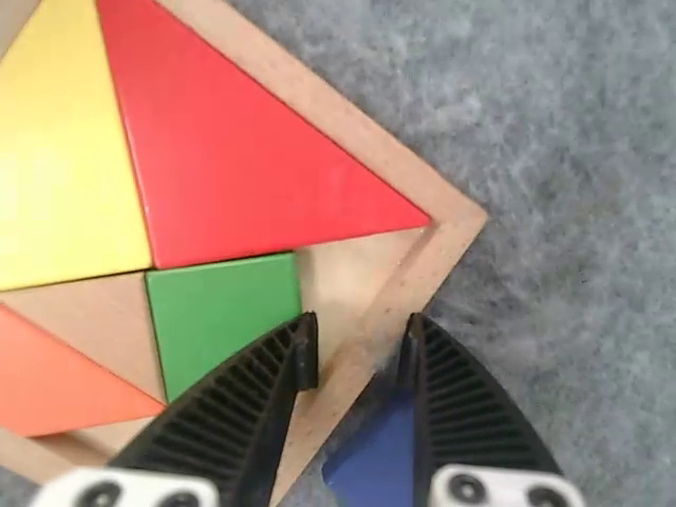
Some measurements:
hey which is further back, pixel (521, 63) or pixel (90, 39) pixel (521, 63)
From the camera, how far is the green square located at (221, 317) (centimeters)? Just the number. 12.0
What's farther from the viewpoint: the red triangle located at (242, 158) or pixel (621, 279)? pixel (621, 279)
Please report the distance between the lens and pixel (452, 298). Use centimeters. Just the number. 13.9
Pixel (95, 142) is how far from the camera (centimeters)? Just the number. 10.9
As seen in the photo, which lies farther from the camera: pixel (241, 397) or pixel (440, 301)? pixel (440, 301)
what's the real distance the green square located at (221, 317) to the red triangle located at (242, 158)
Use centimeters. Just the number. 3.9
